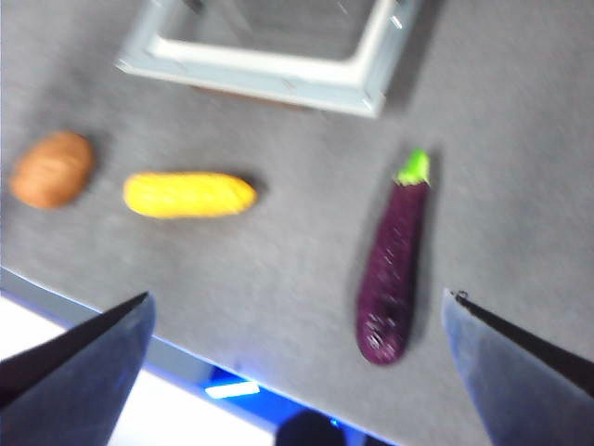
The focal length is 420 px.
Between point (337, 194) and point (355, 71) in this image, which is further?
point (337, 194)

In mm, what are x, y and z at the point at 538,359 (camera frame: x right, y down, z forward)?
(51, 30, 91)

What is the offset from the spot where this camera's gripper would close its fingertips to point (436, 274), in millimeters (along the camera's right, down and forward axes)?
(108, 17, 207)

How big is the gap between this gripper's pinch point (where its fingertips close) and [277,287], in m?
0.251

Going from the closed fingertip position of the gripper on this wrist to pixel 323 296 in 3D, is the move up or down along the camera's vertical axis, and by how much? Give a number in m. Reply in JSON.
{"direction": "down", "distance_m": 0.040}

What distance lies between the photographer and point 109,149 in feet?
1.578

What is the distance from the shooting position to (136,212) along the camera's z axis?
45.0 centimetres

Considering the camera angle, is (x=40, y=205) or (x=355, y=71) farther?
(x=40, y=205)

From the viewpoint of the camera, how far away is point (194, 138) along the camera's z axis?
44.6 centimetres

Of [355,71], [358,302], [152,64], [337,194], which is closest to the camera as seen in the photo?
[358,302]

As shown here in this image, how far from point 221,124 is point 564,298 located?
345 millimetres

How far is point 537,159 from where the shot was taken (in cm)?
33.1

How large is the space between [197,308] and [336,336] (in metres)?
0.139

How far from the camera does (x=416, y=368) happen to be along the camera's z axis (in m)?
0.332

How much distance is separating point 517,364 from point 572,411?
17 millimetres

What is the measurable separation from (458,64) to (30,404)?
0.386m

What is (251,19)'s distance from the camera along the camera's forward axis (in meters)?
0.456

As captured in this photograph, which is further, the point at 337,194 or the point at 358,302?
the point at 337,194

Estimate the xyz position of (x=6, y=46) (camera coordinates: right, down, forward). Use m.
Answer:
(-0.419, -0.246, 0.586)

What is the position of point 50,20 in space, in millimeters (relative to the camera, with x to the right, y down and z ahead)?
(-344, -272, 566)

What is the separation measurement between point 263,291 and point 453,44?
280 mm

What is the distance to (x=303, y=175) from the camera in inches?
15.60

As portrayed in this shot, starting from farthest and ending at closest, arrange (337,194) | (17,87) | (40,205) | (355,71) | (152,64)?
(17,87), (40,205), (152,64), (337,194), (355,71)

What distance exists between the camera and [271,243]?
39.2cm

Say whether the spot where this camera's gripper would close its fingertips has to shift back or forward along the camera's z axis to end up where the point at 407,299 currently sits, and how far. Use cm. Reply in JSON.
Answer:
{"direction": "forward", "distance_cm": 18.4}

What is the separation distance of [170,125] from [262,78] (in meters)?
0.137

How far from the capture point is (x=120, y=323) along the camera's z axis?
0.105m
